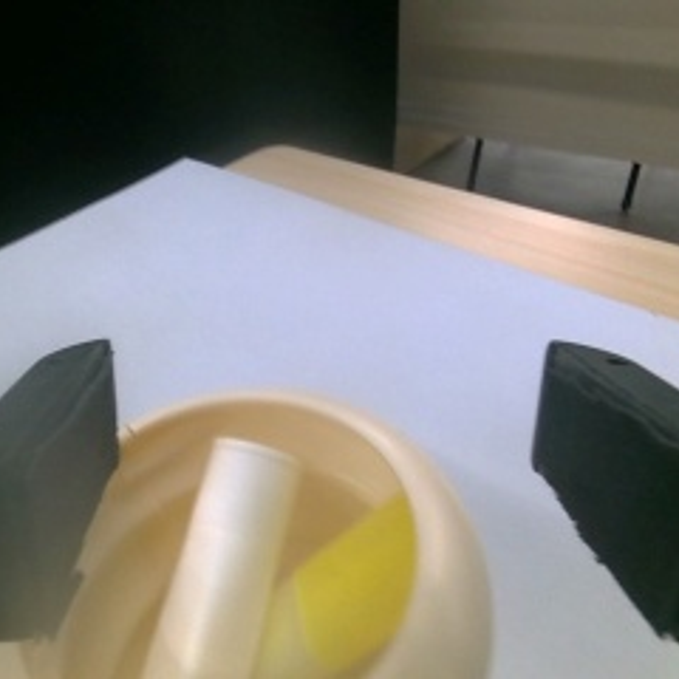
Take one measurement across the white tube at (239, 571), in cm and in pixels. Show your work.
Actual size ~ 2.2 cm
Opposite edges: (183, 556), (270, 580)
Size in the image = sqrt((270 - 183)**2 + (580 - 556)**2) = 90 px
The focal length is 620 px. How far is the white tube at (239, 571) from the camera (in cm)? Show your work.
Depth = focal length * actual size / size in the image = 620 * 2.2 / 90 = 15.2 cm
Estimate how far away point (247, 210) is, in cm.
45.0
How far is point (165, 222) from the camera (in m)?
0.46
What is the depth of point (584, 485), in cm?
8.7
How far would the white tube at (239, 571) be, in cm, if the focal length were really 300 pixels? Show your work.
Depth = focal length * actual size / size in the image = 300 * 2.2 / 90 = 7.3 cm
